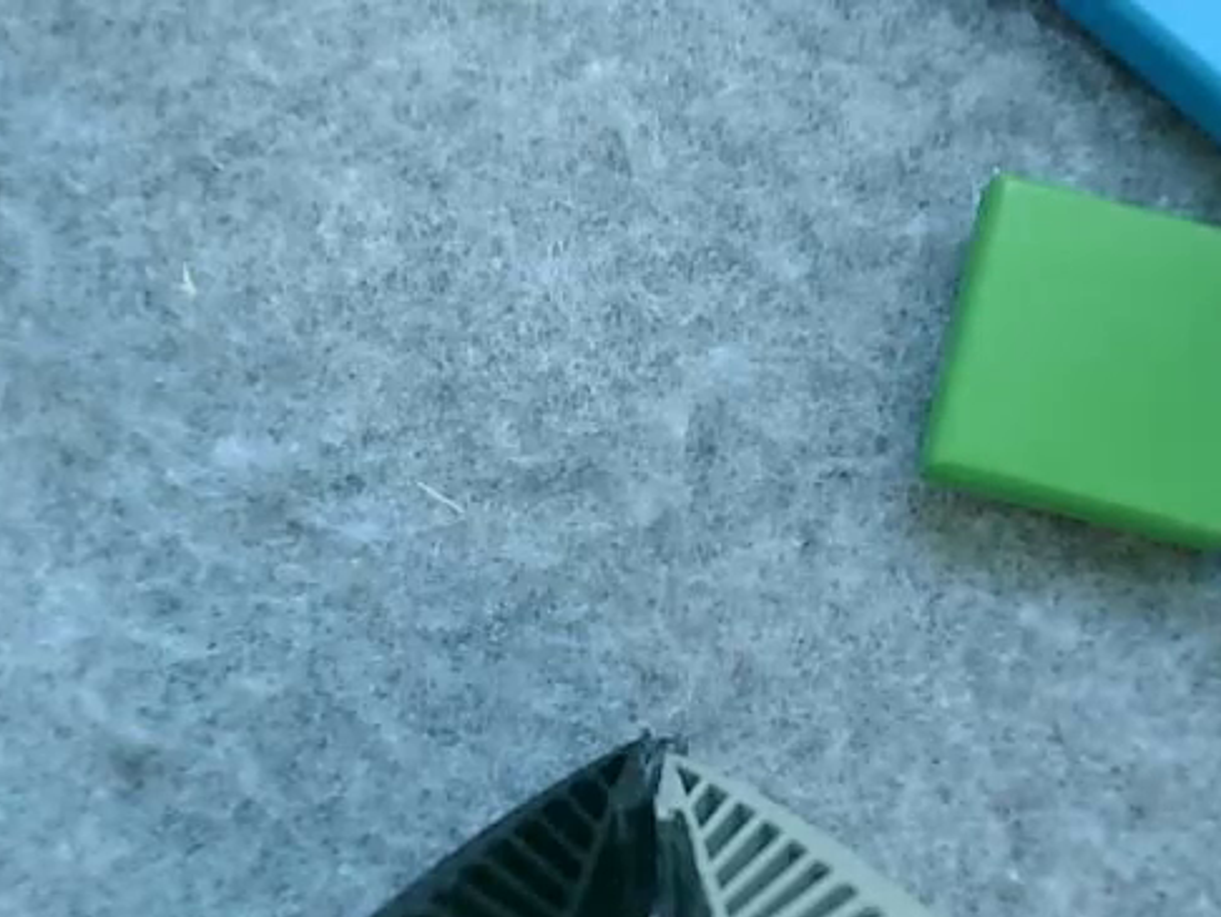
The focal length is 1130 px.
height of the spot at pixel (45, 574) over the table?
0.000 m
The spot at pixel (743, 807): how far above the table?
0.018 m
